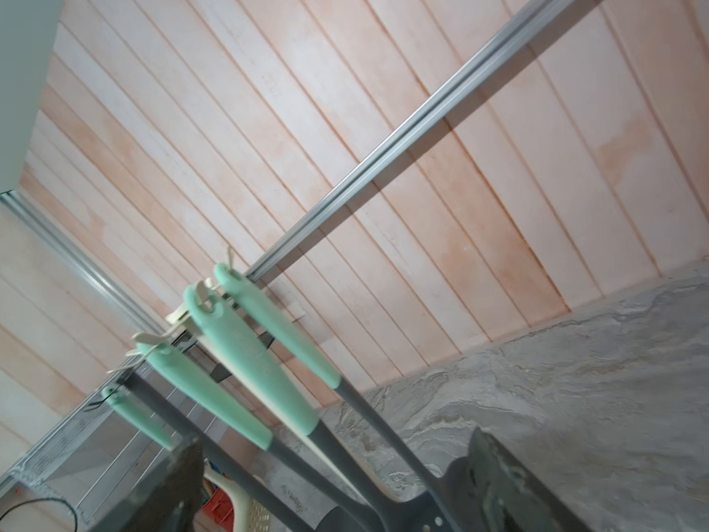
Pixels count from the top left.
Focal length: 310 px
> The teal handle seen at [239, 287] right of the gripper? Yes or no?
no
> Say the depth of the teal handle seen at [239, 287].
~7.6 inches
